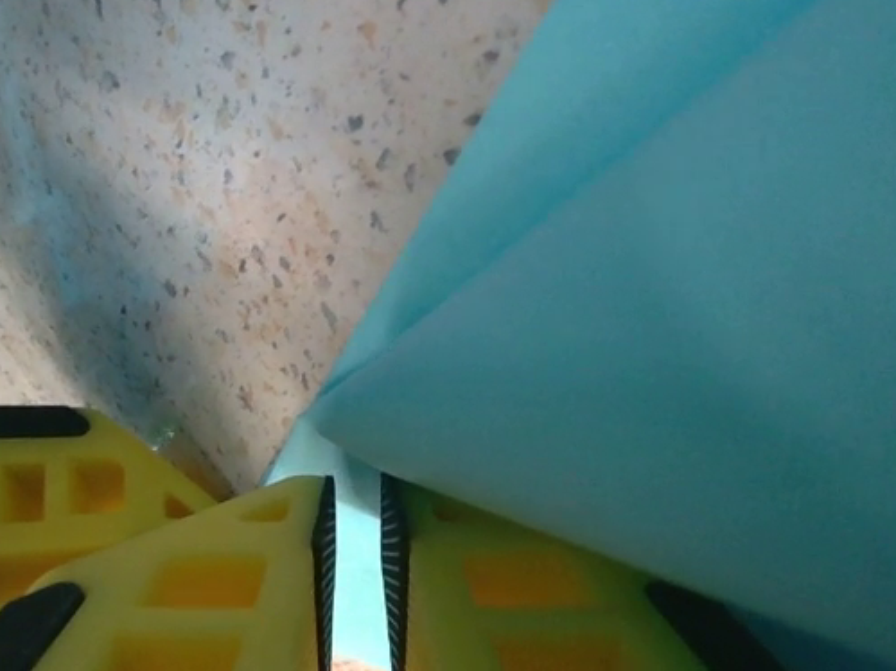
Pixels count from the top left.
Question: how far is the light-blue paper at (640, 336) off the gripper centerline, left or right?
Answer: 2.2 cm right

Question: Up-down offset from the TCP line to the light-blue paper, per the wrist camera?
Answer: 4.1 cm up

